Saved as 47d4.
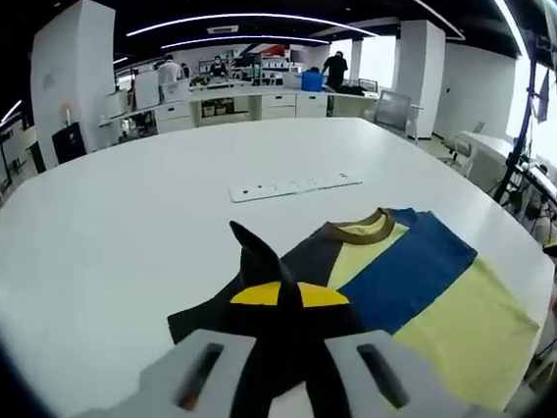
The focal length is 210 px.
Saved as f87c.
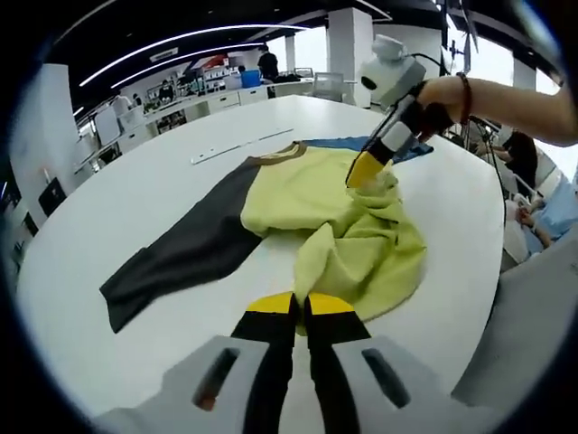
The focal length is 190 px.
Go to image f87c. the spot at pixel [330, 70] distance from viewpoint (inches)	141.6
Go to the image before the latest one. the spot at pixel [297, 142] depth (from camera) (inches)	25.6
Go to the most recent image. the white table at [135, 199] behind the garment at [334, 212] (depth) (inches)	3.2
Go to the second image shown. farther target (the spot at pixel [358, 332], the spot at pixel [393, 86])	spot at pixel [393, 86]
